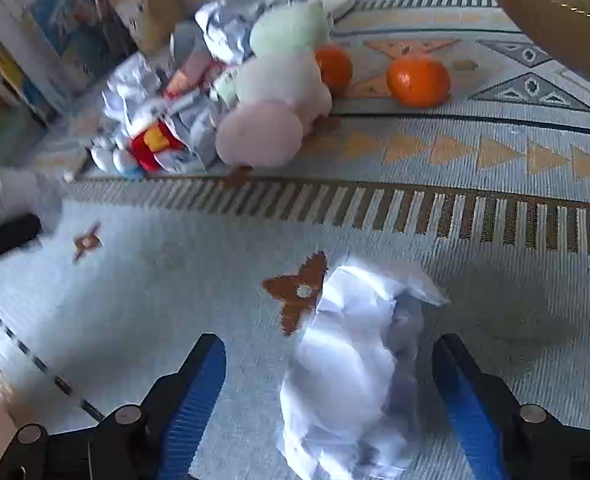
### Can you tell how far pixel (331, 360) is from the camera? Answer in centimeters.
about 10.2 centimeters

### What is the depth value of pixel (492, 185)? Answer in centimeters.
about 16.4 centimeters

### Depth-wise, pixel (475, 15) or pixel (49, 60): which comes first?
pixel (475, 15)

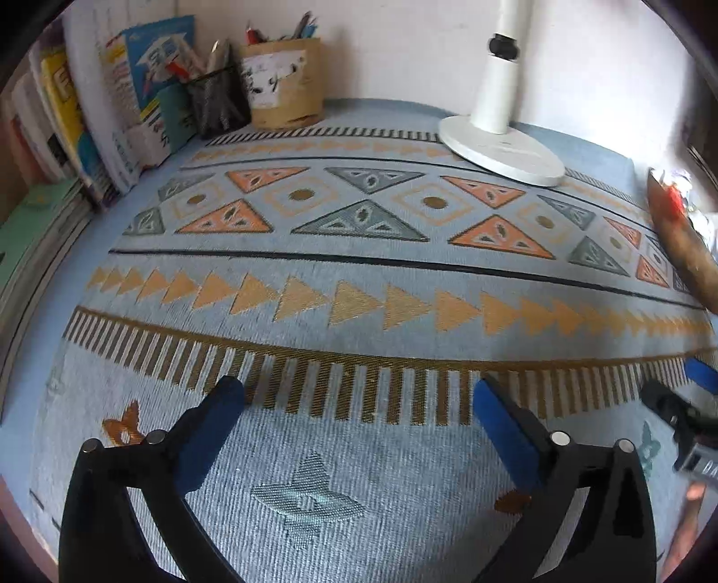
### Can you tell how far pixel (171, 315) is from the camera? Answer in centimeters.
about 13.4 centimeters

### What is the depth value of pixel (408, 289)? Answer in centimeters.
about 14.4 centimeters

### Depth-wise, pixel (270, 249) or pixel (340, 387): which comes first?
pixel (340, 387)

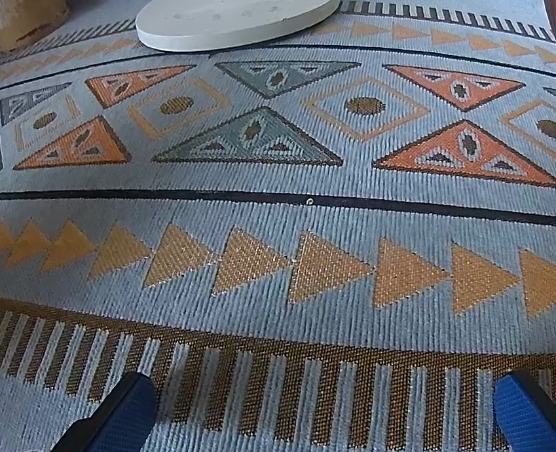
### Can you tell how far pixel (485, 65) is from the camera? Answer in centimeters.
about 21.1 centimeters

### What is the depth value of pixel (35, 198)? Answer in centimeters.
about 18.0 centimeters

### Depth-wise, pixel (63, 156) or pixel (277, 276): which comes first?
pixel (277, 276)

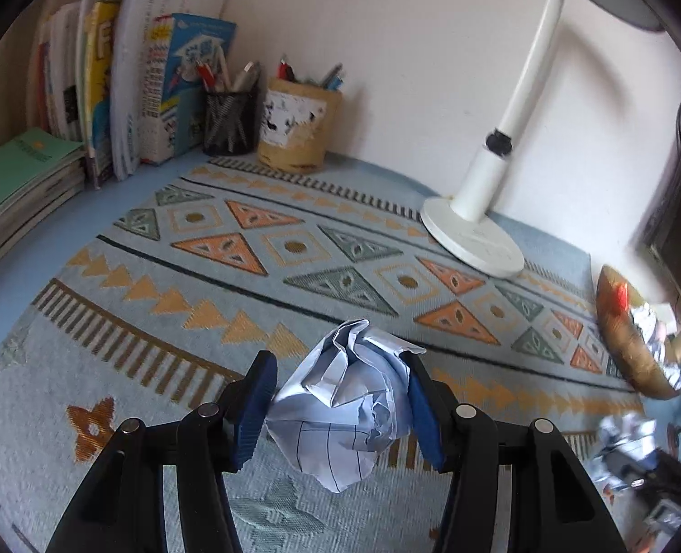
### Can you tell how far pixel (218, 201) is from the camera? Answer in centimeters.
about 25.5 centimeters

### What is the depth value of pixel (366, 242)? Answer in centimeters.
about 26.4 centimeters

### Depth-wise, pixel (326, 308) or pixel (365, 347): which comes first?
pixel (365, 347)

